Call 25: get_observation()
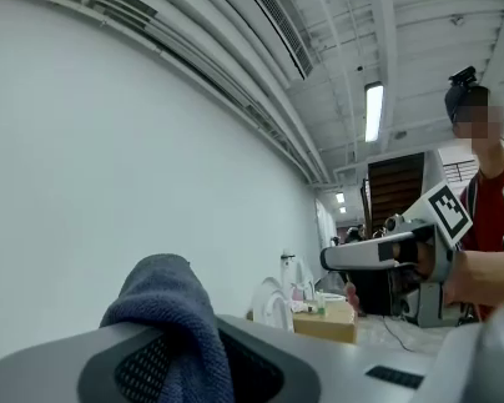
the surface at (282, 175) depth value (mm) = 2938
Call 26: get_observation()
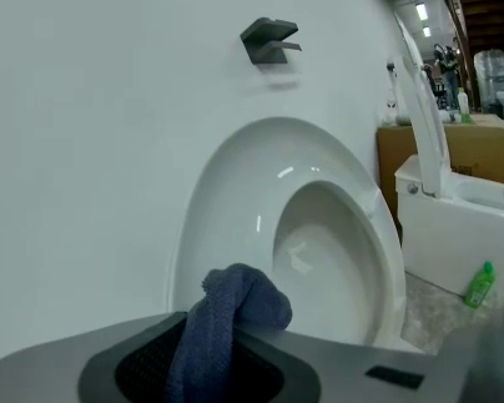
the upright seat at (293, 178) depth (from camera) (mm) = 189
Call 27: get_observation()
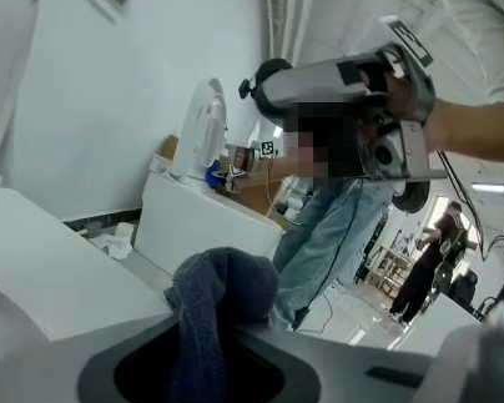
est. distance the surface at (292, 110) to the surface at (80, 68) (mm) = 736
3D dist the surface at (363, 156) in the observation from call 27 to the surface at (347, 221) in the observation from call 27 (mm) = 756
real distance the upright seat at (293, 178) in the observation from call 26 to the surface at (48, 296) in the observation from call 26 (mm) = 499
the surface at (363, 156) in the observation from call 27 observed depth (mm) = 191
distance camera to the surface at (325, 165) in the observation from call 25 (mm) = 4011
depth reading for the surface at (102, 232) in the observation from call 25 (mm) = 587
